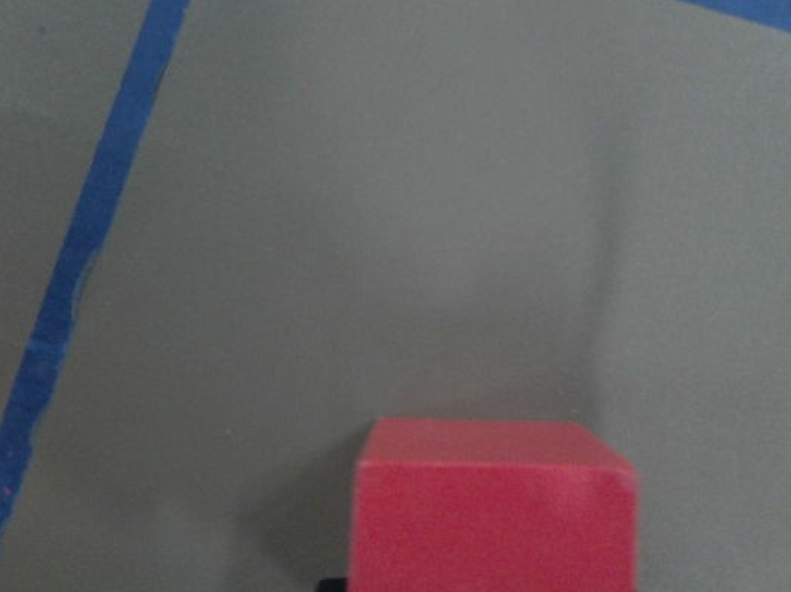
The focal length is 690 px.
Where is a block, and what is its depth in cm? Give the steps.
Location: (470, 506)
Opposite edges: (353, 505), (636, 505)
Span in the image = 636 - 353 = 283 px
Real span ≈ 5.2 cm
Distance from the camera = focal length * real span / span in the image = 690 * 5.2 / 283 = 12.7 cm
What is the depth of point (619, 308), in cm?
17.9
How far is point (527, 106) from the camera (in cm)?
18.4
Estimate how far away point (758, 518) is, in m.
0.173
